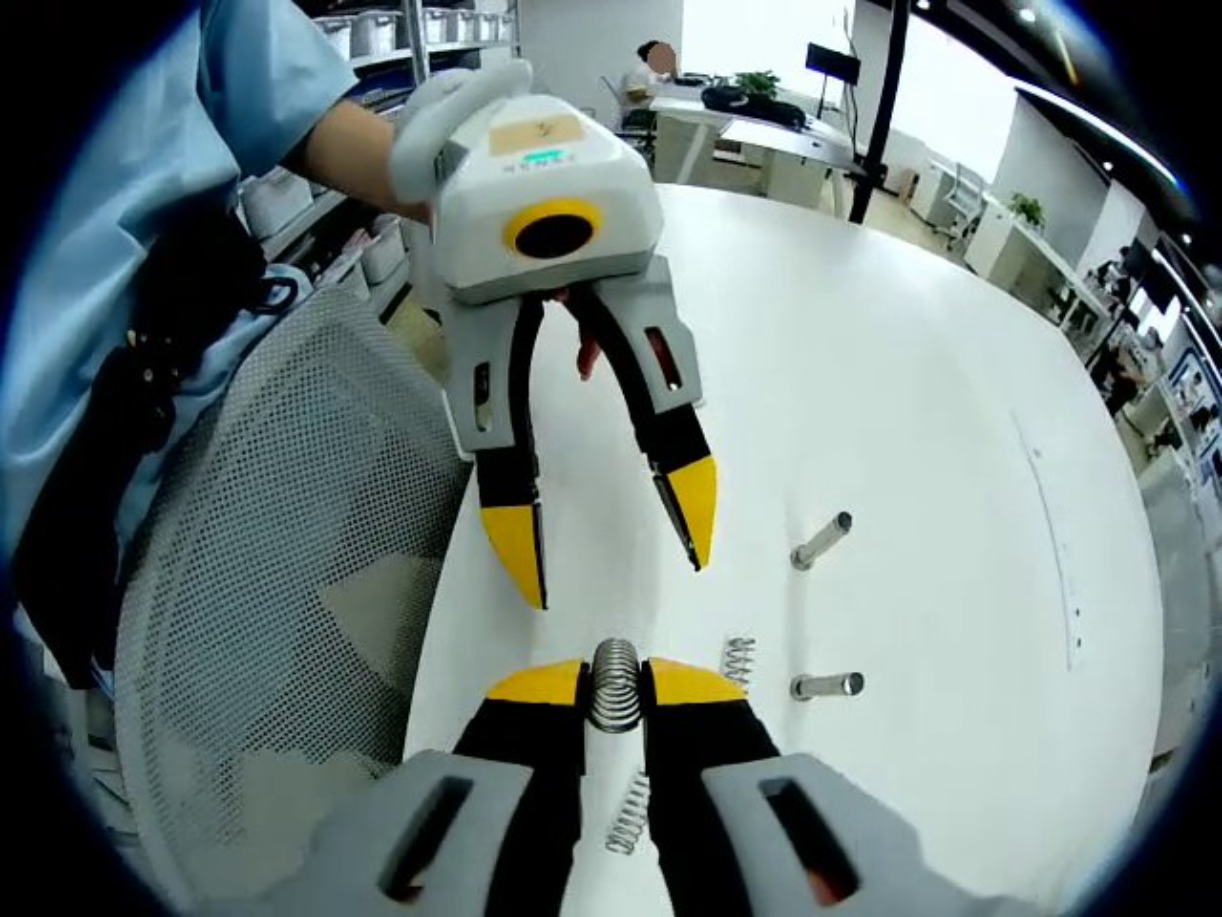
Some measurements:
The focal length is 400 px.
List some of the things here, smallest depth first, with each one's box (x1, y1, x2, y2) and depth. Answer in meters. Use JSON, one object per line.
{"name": "silver metal bolt", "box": [790, 672, 865, 701], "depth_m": 0.144}
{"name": "silver metal bolt", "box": [790, 512, 853, 571], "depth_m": 0.223}

